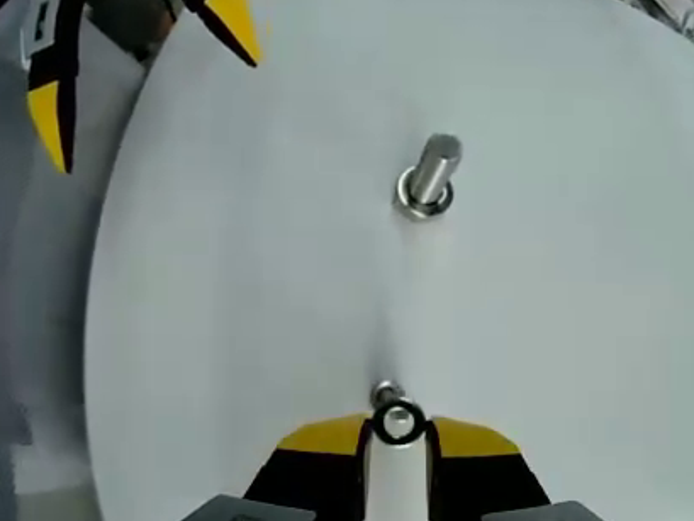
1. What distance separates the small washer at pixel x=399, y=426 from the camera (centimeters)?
12.0
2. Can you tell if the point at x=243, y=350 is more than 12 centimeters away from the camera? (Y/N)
Y
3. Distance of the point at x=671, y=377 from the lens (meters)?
0.195
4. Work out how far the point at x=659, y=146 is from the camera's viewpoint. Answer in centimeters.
25.5
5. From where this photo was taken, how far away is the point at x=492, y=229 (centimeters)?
22.3
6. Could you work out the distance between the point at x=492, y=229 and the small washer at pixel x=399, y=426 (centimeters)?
15.2
